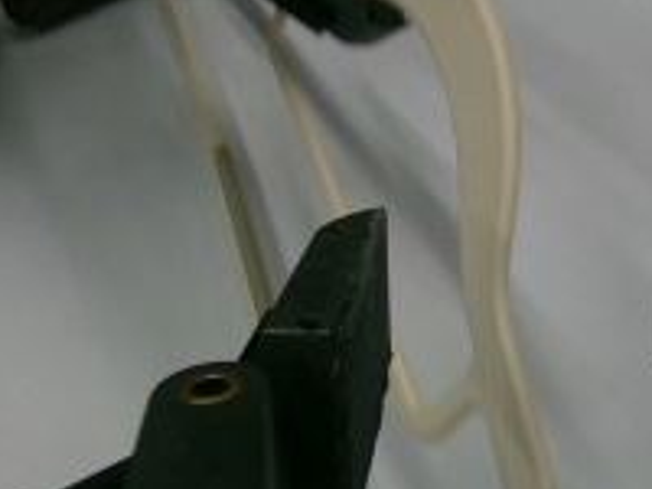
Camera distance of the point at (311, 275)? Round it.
Roughly 9 centimeters.
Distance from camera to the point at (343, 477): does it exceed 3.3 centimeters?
Yes
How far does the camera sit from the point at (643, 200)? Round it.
Around 21 centimeters.
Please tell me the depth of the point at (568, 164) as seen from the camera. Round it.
I'd estimate 22 centimeters.
